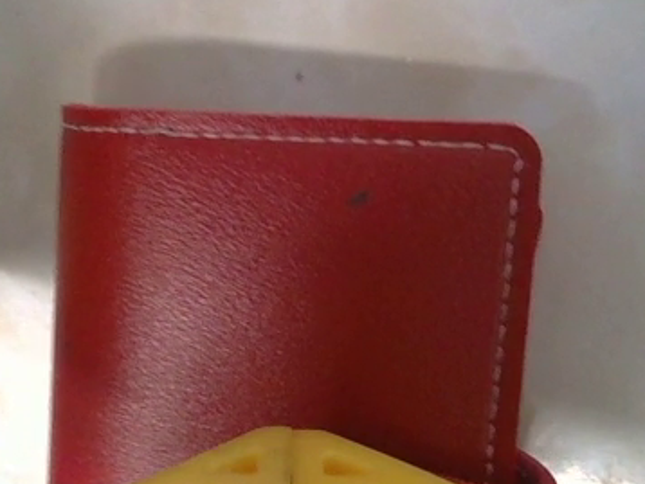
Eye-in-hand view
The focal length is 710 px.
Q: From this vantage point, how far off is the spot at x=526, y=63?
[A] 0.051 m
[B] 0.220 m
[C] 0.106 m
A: C
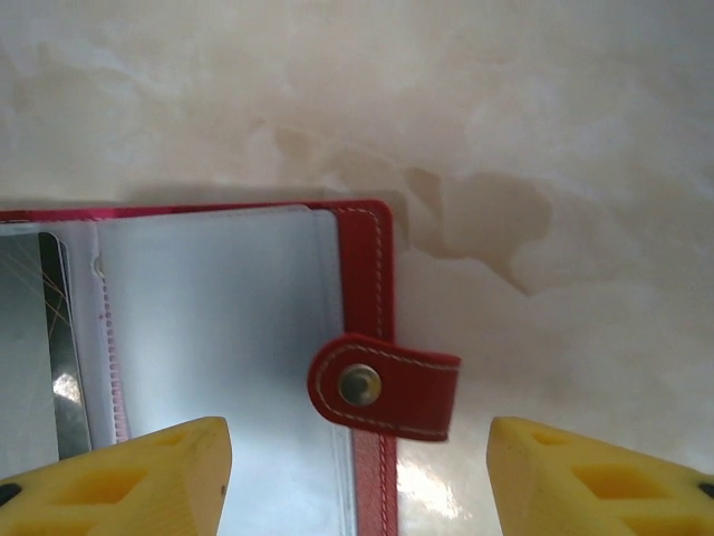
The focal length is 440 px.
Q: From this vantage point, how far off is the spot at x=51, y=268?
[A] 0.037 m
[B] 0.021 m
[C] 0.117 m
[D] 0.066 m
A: C
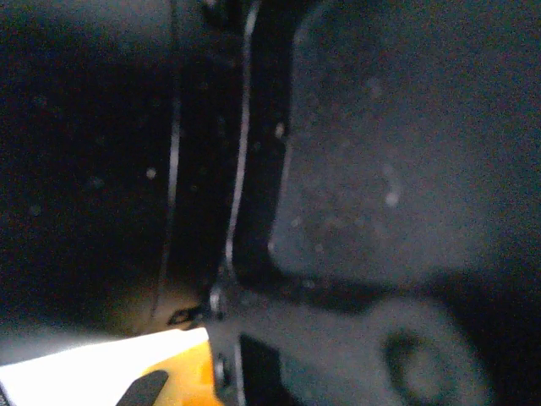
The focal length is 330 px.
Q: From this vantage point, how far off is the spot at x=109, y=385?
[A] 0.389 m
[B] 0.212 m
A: B
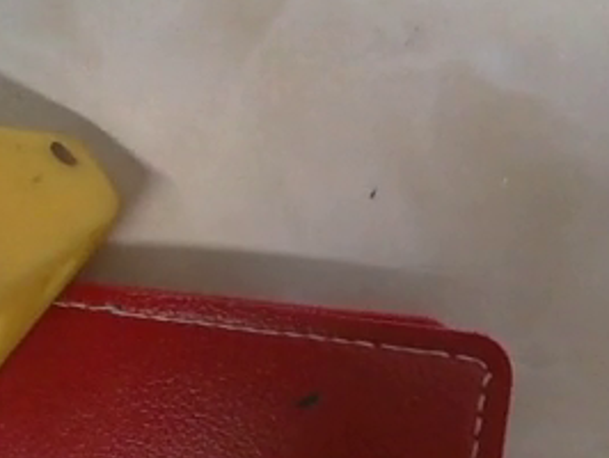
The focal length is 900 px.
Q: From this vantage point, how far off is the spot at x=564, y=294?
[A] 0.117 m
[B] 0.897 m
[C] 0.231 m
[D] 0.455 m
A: A
